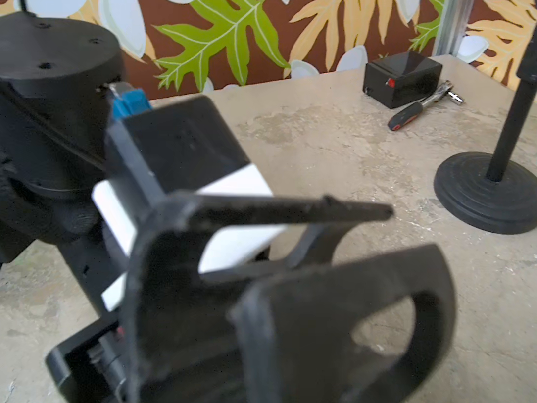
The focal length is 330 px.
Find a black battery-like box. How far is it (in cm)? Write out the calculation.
Position in the image: (400, 79)
Opposite edges: (363, 91), (441, 66)
Apparent size = √((441 − 363)² + (91 − 66)²) = 82 px
Physical size ≈ 12.4 cm
Distance from the camera = focal length × physical size / apparent size = 330 × 12.4 / 82 = 49.9 cm
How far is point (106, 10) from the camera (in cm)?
49.4
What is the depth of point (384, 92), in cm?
51.4
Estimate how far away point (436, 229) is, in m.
0.338
